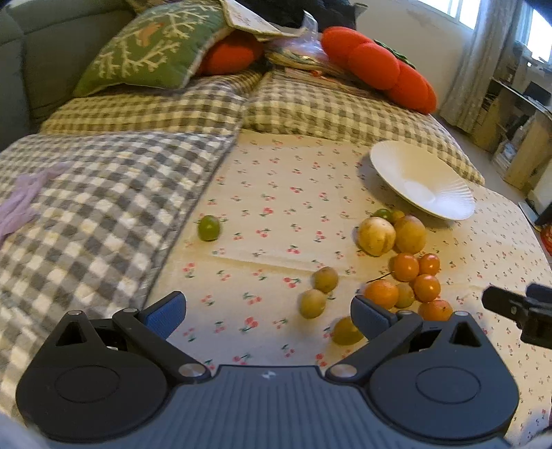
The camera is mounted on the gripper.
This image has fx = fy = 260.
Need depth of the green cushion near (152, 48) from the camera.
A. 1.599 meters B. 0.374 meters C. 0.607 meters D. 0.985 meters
B
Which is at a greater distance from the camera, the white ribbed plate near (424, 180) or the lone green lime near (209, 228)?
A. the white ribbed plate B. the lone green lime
A
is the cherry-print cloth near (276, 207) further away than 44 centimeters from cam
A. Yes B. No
B
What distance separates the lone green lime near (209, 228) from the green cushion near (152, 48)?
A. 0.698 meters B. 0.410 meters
B
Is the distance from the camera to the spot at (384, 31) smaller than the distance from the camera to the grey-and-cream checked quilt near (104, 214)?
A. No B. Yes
A
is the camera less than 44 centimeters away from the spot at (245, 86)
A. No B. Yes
A
